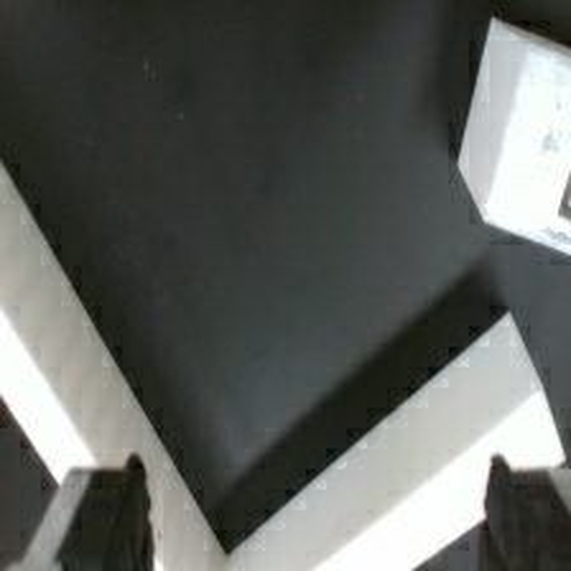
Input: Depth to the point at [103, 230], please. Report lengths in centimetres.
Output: 16.8 centimetres
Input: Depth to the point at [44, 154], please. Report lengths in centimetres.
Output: 16.1 centimetres
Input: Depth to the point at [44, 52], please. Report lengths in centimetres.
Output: 15.1 centimetres
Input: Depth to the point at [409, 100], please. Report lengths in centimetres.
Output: 14.4 centimetres
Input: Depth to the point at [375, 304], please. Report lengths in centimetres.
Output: 16.6 centimetres
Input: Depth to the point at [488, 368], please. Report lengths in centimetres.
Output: 15.5 centimetres
